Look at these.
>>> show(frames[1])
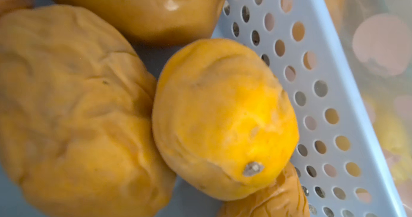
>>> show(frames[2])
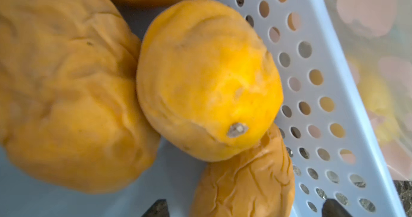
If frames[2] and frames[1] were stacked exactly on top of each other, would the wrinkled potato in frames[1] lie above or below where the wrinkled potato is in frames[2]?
below
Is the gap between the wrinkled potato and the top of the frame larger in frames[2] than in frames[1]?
no
